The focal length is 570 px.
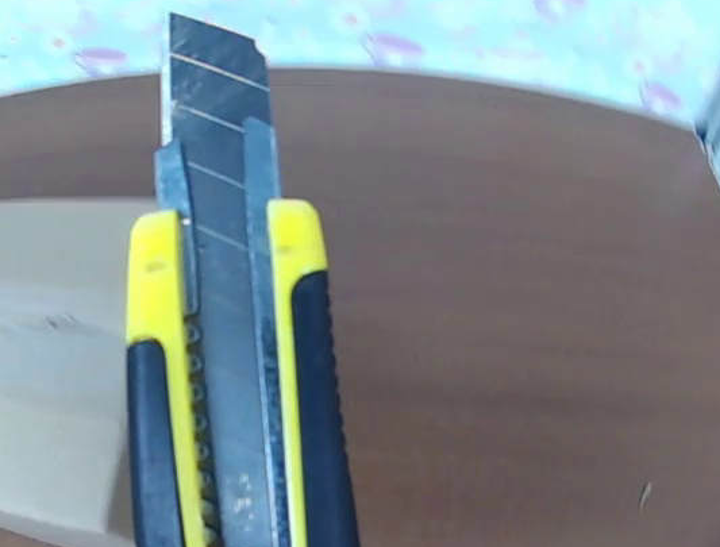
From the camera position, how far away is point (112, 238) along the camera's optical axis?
0.21 m

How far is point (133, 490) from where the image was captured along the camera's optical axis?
0.226 ft

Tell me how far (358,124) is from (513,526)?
1.136 feet

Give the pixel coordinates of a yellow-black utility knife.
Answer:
(226, 455)

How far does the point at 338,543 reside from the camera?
0.07m

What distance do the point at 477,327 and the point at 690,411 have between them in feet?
0.59

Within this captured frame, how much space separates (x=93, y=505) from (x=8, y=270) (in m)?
0.11

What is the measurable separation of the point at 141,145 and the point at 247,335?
0.45 meters

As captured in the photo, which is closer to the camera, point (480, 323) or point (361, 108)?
point (480, 323)

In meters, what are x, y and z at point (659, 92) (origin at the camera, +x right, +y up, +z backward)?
(0.361, 0.227, -0.568)

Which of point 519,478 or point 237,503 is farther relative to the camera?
point 519,478

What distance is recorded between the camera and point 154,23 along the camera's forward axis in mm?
534

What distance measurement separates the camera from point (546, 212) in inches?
17.55

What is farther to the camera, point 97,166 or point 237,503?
point 97,166

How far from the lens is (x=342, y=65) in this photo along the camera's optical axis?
0.59 m

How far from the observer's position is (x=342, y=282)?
0.40m

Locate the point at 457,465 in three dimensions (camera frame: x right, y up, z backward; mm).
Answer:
(61, -113, -326)

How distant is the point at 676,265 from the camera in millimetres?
429
